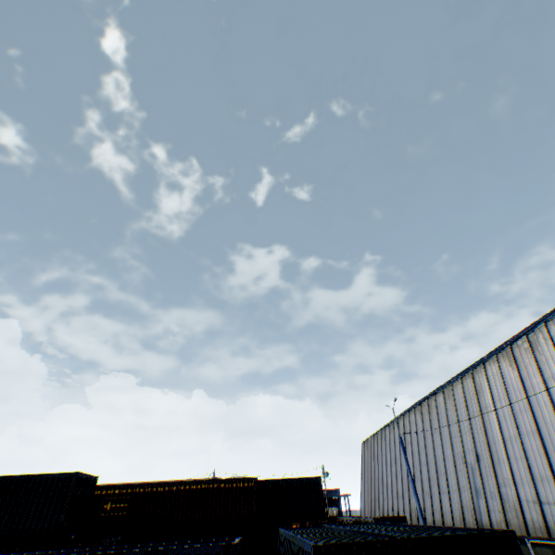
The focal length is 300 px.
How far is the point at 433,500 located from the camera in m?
24.1

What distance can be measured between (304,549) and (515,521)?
15.8m

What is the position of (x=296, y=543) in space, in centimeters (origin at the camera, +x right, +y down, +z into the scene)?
(65, 910, 1004)

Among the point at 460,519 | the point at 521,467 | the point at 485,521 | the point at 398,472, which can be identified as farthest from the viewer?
the point at 398,472

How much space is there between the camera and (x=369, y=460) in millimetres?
40351

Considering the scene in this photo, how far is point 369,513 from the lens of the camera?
36830mm

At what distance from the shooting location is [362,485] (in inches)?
1616

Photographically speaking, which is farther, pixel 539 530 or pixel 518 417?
pixel 518 417

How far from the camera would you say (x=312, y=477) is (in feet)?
83.9

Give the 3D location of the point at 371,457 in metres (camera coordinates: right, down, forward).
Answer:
(12.80, 24.49, 39.86)

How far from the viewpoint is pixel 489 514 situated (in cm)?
1801

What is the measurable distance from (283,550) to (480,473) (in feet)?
46.8

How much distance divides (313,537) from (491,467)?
15149 mm

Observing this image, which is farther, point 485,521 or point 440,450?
point 440,450

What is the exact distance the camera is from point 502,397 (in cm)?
1880

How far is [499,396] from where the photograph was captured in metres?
19.1

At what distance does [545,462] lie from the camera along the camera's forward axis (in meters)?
15.1

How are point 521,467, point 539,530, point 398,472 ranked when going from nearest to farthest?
point 539,530, point 521,467, point 398,472

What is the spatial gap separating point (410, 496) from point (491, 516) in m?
11.6

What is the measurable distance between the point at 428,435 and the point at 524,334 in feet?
43.5

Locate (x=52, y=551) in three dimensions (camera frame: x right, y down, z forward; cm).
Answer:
(-793, 970, 1054)

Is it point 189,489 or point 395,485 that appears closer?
point 189,489

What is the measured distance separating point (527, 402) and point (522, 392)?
2.43 ft
